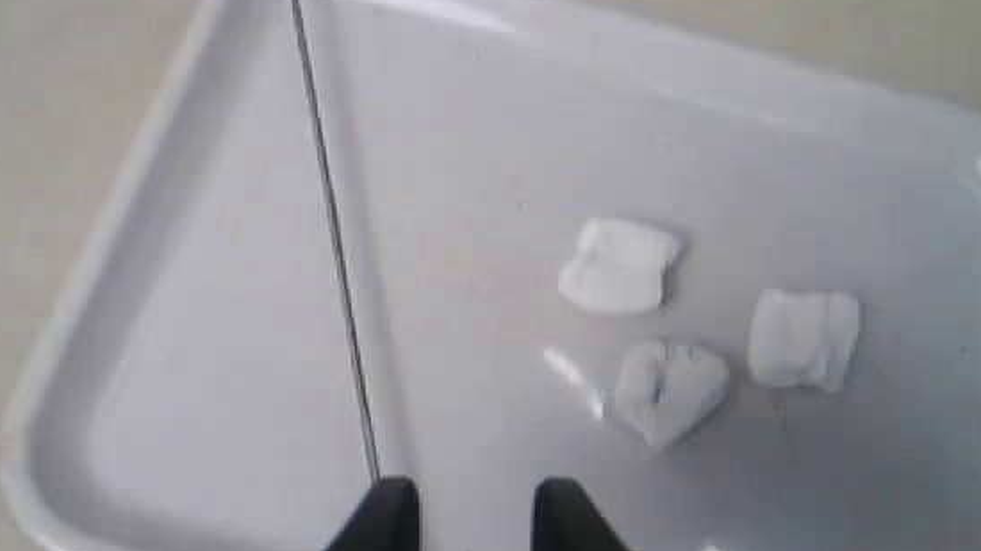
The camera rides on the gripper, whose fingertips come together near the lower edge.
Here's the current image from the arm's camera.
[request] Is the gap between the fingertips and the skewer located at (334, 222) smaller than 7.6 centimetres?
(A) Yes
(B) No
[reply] (B) No
